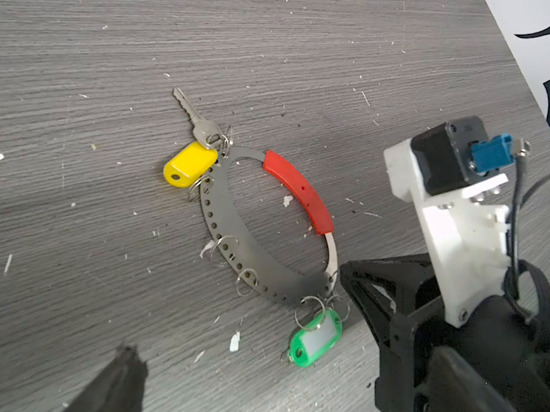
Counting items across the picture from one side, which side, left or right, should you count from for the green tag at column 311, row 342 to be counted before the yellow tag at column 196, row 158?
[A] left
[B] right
B
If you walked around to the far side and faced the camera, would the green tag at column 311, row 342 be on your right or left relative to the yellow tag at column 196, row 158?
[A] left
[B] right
A
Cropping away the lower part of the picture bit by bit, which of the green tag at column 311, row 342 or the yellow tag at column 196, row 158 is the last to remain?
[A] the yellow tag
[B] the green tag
A
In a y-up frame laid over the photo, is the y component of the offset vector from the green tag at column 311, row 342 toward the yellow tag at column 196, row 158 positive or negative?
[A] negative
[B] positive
B
